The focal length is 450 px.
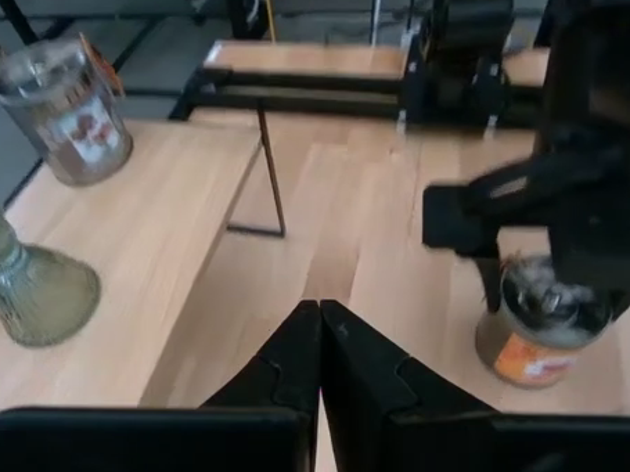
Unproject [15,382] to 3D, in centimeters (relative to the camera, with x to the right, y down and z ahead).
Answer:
(-19.3, 9.5, 26.9)

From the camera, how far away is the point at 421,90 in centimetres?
59.7

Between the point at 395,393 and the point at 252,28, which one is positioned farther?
the point at 252,28

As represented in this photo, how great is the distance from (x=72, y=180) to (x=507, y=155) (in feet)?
1.58

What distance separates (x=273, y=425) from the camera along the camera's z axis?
0.112ft

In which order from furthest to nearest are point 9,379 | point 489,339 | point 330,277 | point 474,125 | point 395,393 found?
point 474,125 > point 330,277 > point 489,339 > point 9,379 > point 395,393

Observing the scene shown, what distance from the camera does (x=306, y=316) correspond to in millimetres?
94

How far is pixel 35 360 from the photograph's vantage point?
0.913 ft

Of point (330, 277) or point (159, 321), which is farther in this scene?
point (330, 277)

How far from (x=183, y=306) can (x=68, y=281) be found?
0.08 m

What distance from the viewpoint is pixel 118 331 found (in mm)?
288

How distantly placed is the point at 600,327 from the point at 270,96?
1.627 ft

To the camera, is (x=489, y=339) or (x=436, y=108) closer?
(x=489, y=339)

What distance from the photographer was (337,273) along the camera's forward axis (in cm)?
47.7

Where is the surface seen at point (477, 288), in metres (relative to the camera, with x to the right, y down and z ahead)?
(0.158, 0.052, 0.455)

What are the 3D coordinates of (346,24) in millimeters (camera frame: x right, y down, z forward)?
(161, -1112, 2382)

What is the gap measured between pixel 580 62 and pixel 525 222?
0.313ft

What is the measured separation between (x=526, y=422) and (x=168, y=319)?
284 mm

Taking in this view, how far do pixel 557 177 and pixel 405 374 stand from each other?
0.23 meters

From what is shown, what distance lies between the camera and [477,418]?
3.9 cm

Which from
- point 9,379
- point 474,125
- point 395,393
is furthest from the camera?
point 474,125

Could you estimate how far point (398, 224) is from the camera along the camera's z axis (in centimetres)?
51.0

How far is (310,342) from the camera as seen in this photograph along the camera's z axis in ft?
0.26
